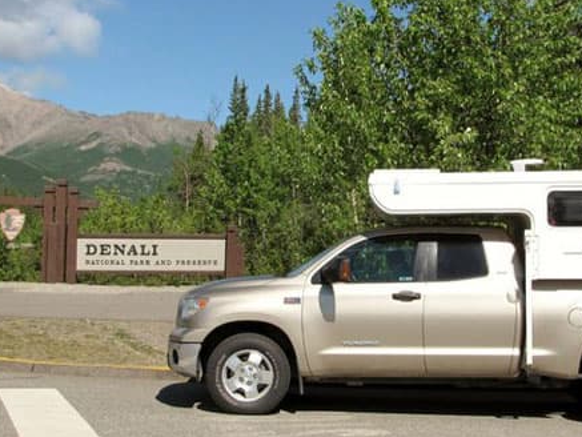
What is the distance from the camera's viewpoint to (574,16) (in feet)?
65.6

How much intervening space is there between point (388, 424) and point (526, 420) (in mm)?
1399

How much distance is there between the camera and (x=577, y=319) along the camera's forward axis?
7949 millimetres

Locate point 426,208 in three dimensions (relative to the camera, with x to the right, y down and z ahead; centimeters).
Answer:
(128, -9, 823)

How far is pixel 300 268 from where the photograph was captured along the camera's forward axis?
28.5ft

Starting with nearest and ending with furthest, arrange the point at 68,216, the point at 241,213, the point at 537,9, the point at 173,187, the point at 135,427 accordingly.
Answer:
1. the point at 135,427
2. the point at 537,9
3. the point at 68,216
4. the point at 241,213
5. the point at 173,187

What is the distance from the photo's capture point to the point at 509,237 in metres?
8.48

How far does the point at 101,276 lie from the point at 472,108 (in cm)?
1049

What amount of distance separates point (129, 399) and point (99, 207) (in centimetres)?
1649

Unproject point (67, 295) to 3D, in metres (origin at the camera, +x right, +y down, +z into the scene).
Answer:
(-4.72, 1.62, 19.00)

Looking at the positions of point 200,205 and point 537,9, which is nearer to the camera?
point 537,9

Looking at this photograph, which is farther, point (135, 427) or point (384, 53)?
point (384, 53)

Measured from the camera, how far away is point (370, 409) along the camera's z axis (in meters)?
8.88

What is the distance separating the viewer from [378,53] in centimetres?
2094

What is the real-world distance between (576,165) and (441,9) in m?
4.54

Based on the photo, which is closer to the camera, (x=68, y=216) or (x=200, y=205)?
(x=68, y=216)

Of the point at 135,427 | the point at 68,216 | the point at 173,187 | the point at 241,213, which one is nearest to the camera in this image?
the point at 135,427

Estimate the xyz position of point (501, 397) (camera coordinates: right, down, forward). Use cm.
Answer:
(224, 191, 930)

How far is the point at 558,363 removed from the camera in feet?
26.0

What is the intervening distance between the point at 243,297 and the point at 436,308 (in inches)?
71.8

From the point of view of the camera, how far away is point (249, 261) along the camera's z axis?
23138mm

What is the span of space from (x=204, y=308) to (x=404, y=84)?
43.0 feet

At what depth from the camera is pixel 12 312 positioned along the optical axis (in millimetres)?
15532
